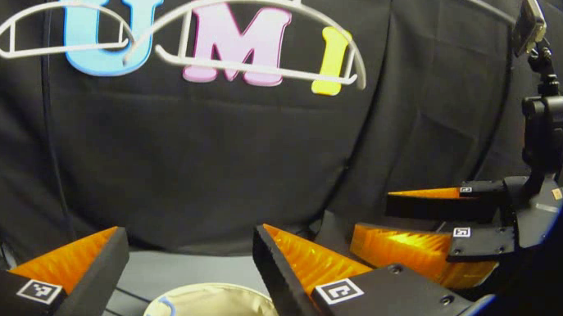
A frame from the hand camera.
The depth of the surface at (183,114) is 773mm.
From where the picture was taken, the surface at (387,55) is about 997mm away.
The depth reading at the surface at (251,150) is 953mm.
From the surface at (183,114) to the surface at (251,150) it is 296mm.
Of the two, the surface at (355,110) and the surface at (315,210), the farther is the surface at (315,210).
